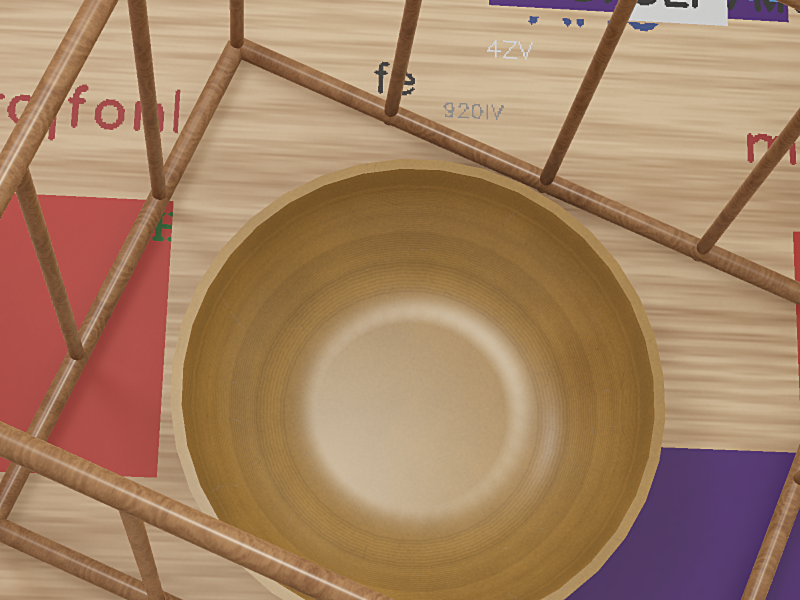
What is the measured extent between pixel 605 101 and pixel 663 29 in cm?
3.1

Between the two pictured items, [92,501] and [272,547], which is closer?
[272,547]

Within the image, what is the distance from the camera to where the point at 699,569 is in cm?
53.1

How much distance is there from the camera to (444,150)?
22.10 inches

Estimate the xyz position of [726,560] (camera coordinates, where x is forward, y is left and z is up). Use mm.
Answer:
(533, -94, -75)

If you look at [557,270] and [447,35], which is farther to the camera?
[447,35]

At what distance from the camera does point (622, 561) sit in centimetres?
53.0

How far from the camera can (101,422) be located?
0.53m

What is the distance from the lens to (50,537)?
0.52 m

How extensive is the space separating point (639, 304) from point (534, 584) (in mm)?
83

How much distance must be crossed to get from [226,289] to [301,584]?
17.4 cm

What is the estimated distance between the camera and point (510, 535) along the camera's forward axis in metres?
0.52

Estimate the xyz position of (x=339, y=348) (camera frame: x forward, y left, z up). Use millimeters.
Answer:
(537, 17, -14)

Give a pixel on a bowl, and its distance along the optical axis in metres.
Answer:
(421, 386), 0.536 metres

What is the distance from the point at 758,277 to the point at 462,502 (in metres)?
0.11

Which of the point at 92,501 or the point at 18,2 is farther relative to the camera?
the point at 18,2

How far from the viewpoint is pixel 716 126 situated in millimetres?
571

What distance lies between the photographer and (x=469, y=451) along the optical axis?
531 mm
